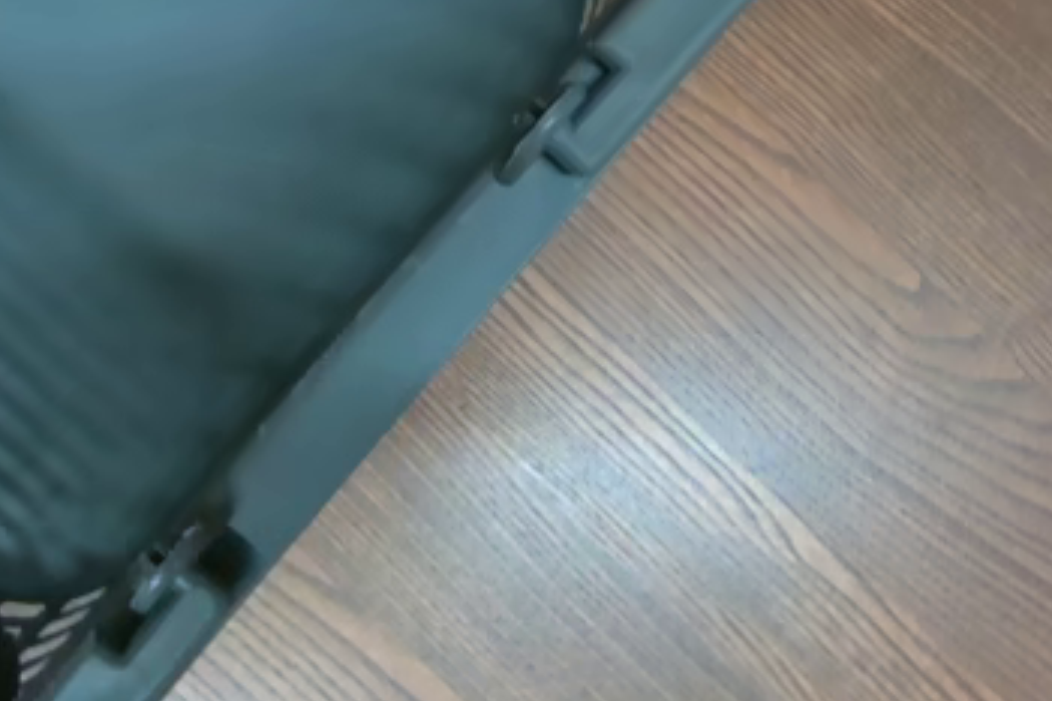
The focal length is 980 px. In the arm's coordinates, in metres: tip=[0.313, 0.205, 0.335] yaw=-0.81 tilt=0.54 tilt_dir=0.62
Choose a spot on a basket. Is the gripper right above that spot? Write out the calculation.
Basket: at (97, 76)
Spot straight below the gripper: (424, 431)
Error right in the image ≈ -0.147 m
Error up in the image ≈ 0.156 m
Image right, in the arm's axes = (cos(yaw), sin(yaw)) = (cos(-0.81), sin(-0.81)) = (0.689, -0.724)
Image up, in the arm's axes = (-sin(yaw), cos(yaw)) = (0.724, 0.689)
Move = error right × image right + error up × image up = -0.147 × (0.689, -0.724) + 0.156 × (0.724, 0.689) = (0.012, 0.214) m
New position = tip + move = (0.313, 0.205) + (0.012, 0.214) = (0.325, 0.419) m
Length of the move = √(0.012² + 0.214²) = 0.214 m
Lined up (within 0.02 m)? 0.214 ≥ 0.02, so no
